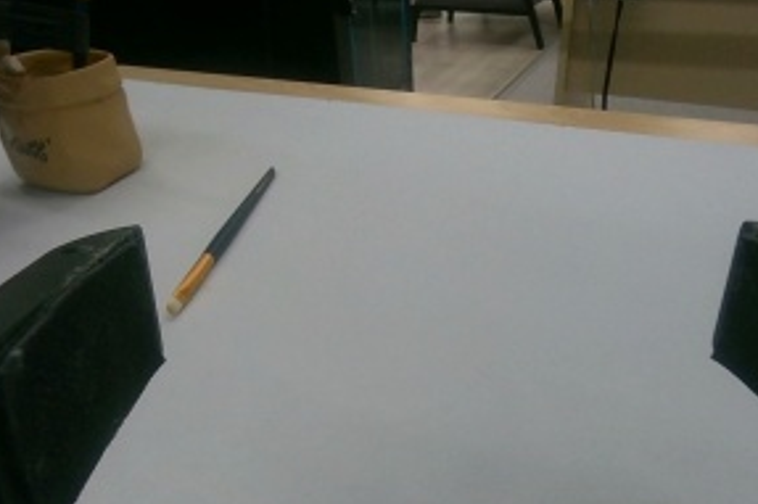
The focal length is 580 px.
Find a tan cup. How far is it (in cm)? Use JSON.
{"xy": [64, 117], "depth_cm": 34.7}
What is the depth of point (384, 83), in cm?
199.3
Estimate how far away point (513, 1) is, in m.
3.182
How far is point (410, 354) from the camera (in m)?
0.234
